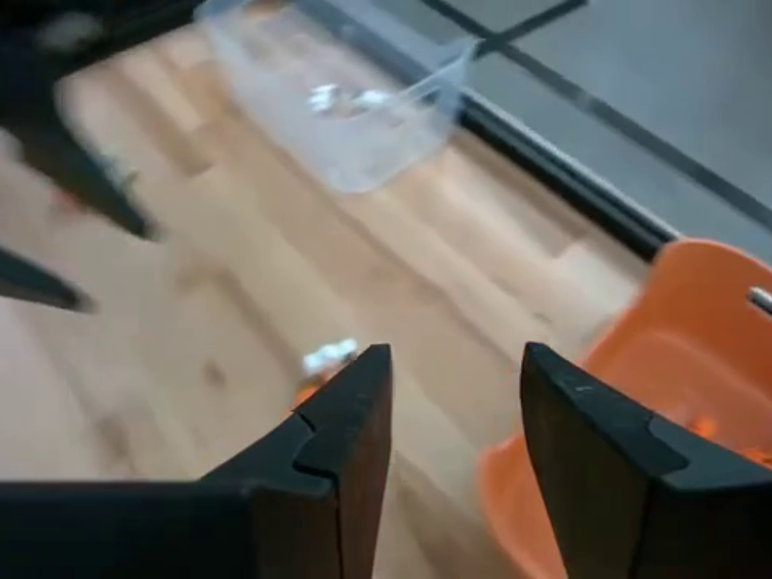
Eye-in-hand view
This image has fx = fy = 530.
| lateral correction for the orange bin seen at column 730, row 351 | Right. |
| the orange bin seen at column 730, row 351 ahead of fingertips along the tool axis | 18.7 centimetres. |
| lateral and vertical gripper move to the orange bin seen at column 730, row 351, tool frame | Right 18.0 centimetres, then down 9.3 centimetres. |
